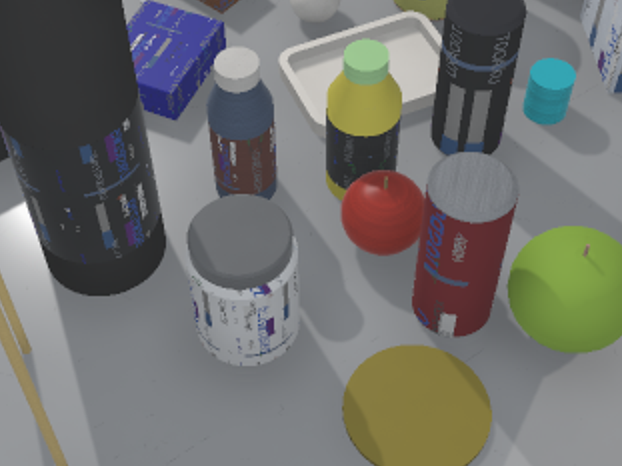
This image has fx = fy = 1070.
Looking through the camera, the bottle located at (241, 127) is about 718 millimetres away.
From the lens, the coaster located at (417, 413) is about 685 millimetres away.
The actual distance between the spot at (543, 305) and the coaster located at (417, 413) is close to 104 millimetres.
The spot at (211, 265) sits 630 millimetres from the camera.
Seen from the camera, of the spot at (179, 201) and the spot at (151, 417) the further one is the spot at (179, 201).
In this image, the depth of the cylinder located at (549, 91) is roughly 807 millimetres.
